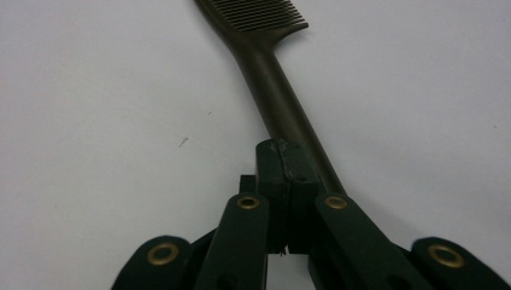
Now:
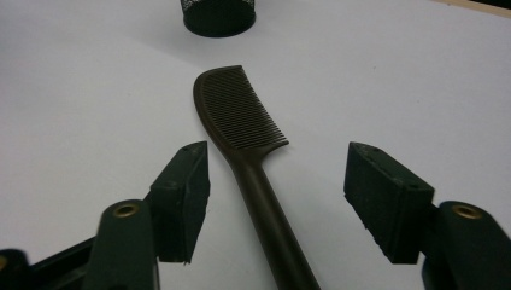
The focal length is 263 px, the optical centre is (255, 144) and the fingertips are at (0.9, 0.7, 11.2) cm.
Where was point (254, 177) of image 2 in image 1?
[265, 65]
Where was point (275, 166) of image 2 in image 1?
[291, 54]
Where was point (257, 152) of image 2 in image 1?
[267, 37]
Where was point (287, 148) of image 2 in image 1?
[306, 32]
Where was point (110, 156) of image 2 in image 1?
[76, 52]
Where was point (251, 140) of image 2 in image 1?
[259, 22]
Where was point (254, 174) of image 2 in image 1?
[265, 62]
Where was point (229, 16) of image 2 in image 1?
out of view
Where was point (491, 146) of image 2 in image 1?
out of view
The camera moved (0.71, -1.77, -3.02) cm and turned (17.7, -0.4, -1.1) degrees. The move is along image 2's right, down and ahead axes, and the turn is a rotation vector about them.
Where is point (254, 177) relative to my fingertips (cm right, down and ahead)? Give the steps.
Match in image 1: (265, 65)
Lens distortion: small
Without the rotation = (265, 65) rotated by (-17.7, 0.4, 1.1) degrees = (267, 149)
Disparity in y = 149 - 177 = -28 px
Pixels from centre = 149 - 144 = 5 px
Depth = (focal length * move down - pixels from centre * move ahead) / disparity = (263 * (-1.77) - 5 * (-3.02)) / (-28) = (-465.51 - (-15.1)) / (-28) = -450.41 / (-28) = 16.1 cm
Right of the camera = (x - centre x) * depth / focal length = (254 - 255) * 16.1 / 263 = -0.1 cm
Down from the camera = (y - centre y) * depth / focal length = (177 - 144) * 16.1 / 263 = 2.0 cm
From the fingertips = (right, down, depth) - fingertips = (-0.1, 2.0, 16.1) - (0.9, 0.7, 11.2) = (-1.0, 1.3, 4.9) cm
Between the fingers? no
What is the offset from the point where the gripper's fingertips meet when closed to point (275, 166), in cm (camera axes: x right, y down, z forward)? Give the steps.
Match in image 1: (291, 54)
Lens distortion: small
Without the rotation = (291, 54) rotated by (-17.7, 0.4, 1.1) degrees = (292, 139)
Disparity in y = 139 - 166 = -27 px
Pixels from centre = 139 - 144 = -5 px
Depth = (focal length * move down - pixels from centre * move ahead) / disparity = (263 * (-1.77) - (-5) * (-3.02)) / (-27) = (-465.51 - 15.1) / (-27) = -480.61 / (-27) = 17.8 cm
Right of the camera = (x - centre x) * depth / focal length = (275 - 255) * 17.8 / 263 = 1.4 cm
Down from the camera = (y - centre y) * depth / focal length = (166 - 144) * 17.8 / 263 = 1.5 cm
From the fingertips = (right, down, depth) - fingertips = (1.4, 1.5, 17.8) - (0.9, 0.7, 11.2) = (0.5, 0.8, 6.6) cm
Between the fingers? no
